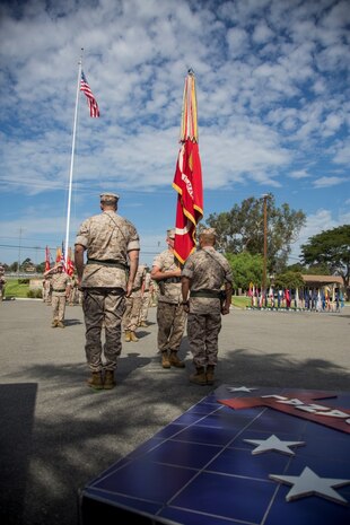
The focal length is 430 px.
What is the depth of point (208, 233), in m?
5.309
